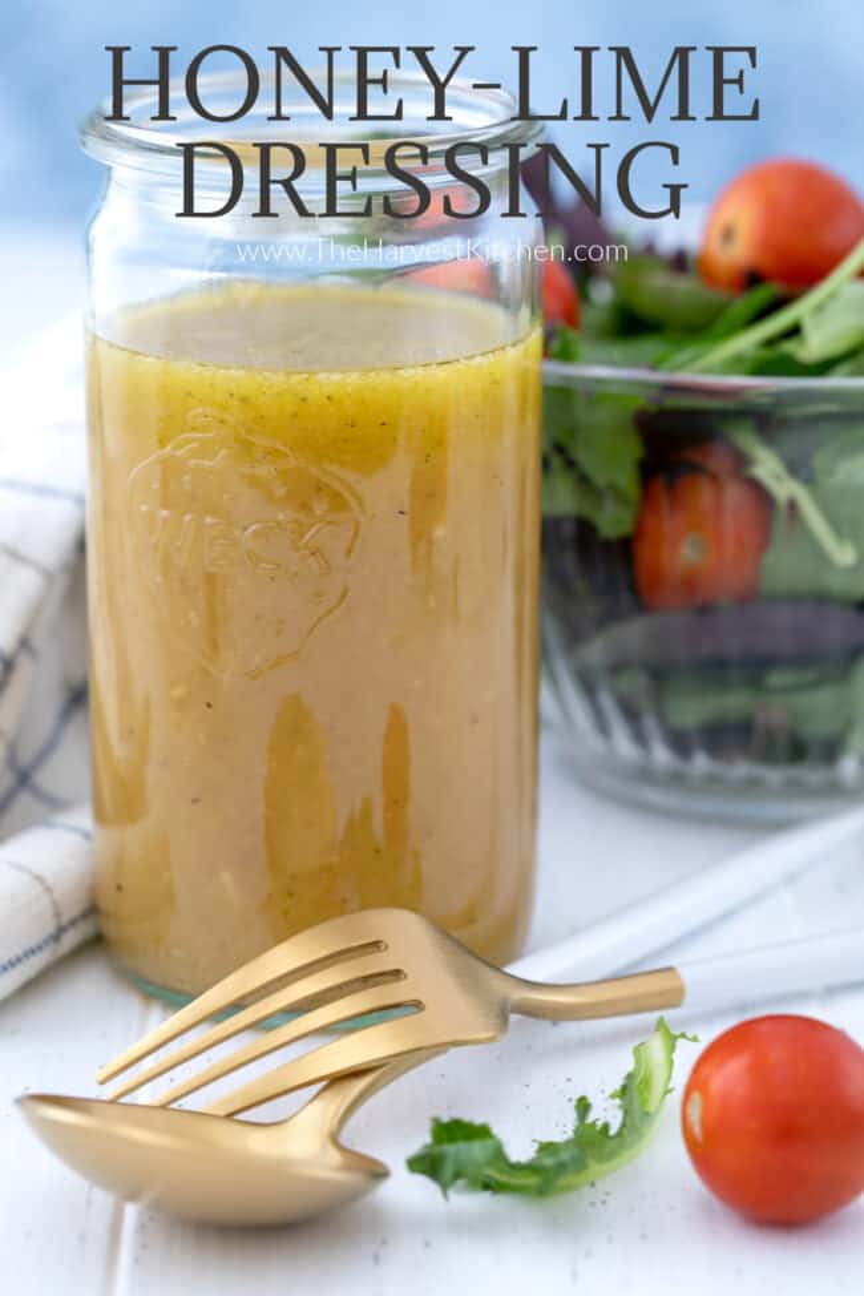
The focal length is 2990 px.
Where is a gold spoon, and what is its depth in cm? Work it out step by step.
Position in the image: (222, 1153)
Edges: (43, 1141), (386, 1169)
Span in pixels = sqrt((386 - 43)**2 + (1169 - 1141)**2) = 344 px
True span ~ 4.6 cm
Distance from the camera = focal length * true span / span in pixels = 2990 * 4.6 / 344 = 40.0 cm
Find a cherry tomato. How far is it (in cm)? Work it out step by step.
Position in the image: (701, 532)
Edges: (674, 608), (726, 447)
Span in pixels = sqrt((726 - 674)**2 + (608 - 447)**2) = 169 px
True span ~ 3.0 cm
Distance from the camera = focal length * true span / span in pixels = 2990 * 3.0 / 169 = 53.1 cm
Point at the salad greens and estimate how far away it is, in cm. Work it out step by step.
Position in the image: (561, 1155)
Edges: (433, 1182), (667, 1091)
Span in pixels = sqrt((667 - 433)**2 + (1182 - 1091)**2) = 251 px
True span ~ 3.4 cm
Distance from the camera = focal length * true span / span in pixels = 2990 * 3.4 / 251 = 40.5 cm
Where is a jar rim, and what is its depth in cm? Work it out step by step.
Position in the image: (255, 125)
Edges: (80, 129), (539, 121)
Span in pixels = sqrt((539 - 80)**2 + (129 - 121)**2) = 459 px
True span ~ 6.9 cm
Distance from the camera = focal length * true span / span in pixels = 2990 * 6.9 / 459 = 44.9 cm
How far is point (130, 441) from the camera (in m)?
0.446
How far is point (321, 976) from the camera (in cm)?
43.3
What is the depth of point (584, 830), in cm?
54.3
